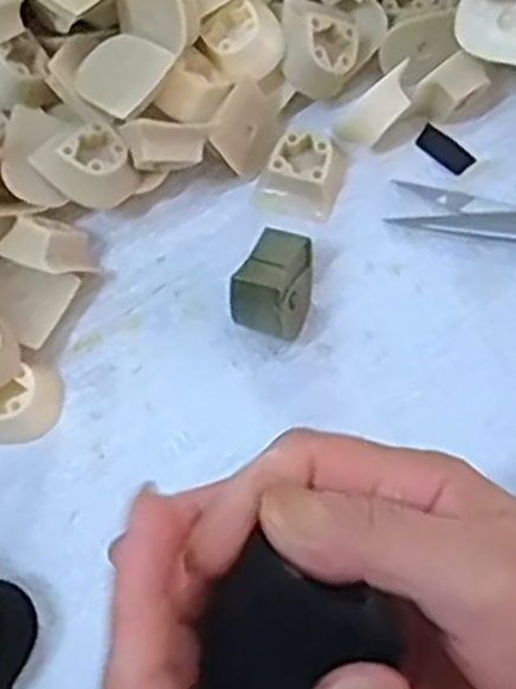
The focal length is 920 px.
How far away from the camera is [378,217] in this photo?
471 mm

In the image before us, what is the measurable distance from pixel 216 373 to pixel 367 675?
0.831 ft

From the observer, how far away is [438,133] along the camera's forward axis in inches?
18.99

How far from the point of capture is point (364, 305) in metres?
0.455

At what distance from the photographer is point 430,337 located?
445mm

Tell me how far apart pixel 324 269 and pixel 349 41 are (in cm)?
12.2

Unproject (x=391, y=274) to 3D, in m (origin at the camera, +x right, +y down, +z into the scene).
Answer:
(0.067, -0.036, 0.460)

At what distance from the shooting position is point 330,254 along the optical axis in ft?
1.531

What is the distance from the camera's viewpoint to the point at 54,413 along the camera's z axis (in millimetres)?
451

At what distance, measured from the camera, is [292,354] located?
17.75 inches

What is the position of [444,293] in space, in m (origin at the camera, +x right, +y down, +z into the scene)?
(0.093, -0.026, 0.454)

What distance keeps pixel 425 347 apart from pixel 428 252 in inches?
2.02

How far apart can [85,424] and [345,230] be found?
0.531 feet

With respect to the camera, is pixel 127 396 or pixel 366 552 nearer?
pixel 366 552

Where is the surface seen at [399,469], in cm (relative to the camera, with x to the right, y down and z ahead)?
(3.9, 3.3, 25.2)

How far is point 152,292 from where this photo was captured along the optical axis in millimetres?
471

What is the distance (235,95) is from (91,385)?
163 mm

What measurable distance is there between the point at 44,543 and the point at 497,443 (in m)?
0.212

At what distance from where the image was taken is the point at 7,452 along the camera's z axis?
0.449m
